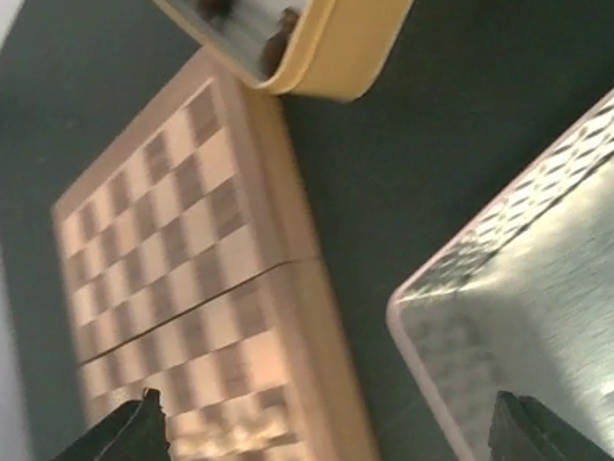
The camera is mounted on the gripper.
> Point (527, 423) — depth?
0.081 meters.
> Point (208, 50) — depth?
0.366 meters.
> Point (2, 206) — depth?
0.752 meters.
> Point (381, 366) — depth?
0.308 meters.
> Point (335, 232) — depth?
0.328 meters.
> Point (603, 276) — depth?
0.223 meters.
